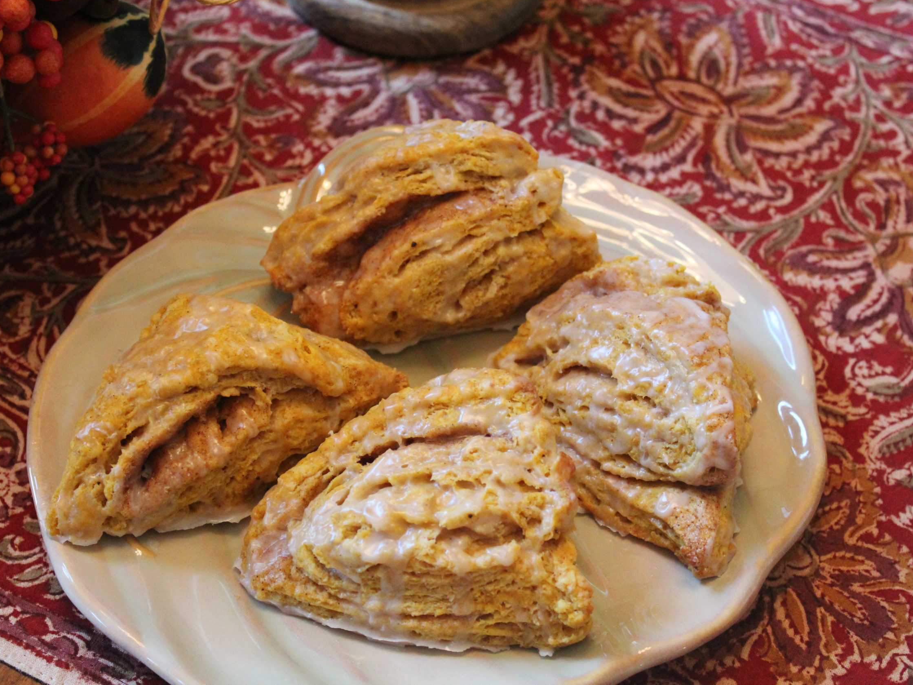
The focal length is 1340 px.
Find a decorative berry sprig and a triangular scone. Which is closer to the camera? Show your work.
Decorative berry sprig: at (12, 161), depth ≈ 46.6 cm
Triangular scone: at (206, 418), depth ≈ 42.0 cm
Compare the depths: 42.0 < 46.6
Closer to the camera: triangular scone
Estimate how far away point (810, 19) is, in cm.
63.1
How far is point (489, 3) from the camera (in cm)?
59.7
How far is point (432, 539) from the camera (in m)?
0.392
